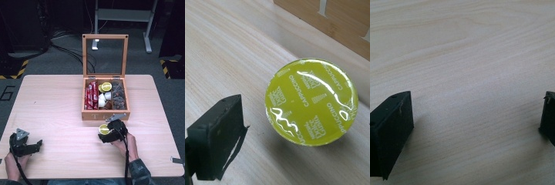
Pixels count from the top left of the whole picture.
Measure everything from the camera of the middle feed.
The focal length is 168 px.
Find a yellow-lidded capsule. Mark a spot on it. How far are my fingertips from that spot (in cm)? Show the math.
Where the fingertips would meet: at (305, 102), depth ≈ 11.2 cm
Yellow-lidded capsule: at (311, 101), depth ≈ 9.3 cm
Forward = object depth - fingertip depth = 9.3 - 11.2 = -1.9 cm
Right of the fingertips ≈ 0.2 cm
Down from the fingertips ≈ -0.2 cm
Straight-line distance = sqrt(forward^2 + right^2 + down^2) = sqrt((-1.9)^2 + 0.2^2 + (-0.2)^2) = 1.9 cm
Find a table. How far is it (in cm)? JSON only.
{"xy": [187, 58], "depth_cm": 16.1}
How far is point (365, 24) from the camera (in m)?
0.119
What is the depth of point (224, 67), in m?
0.153
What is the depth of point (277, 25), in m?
0.167
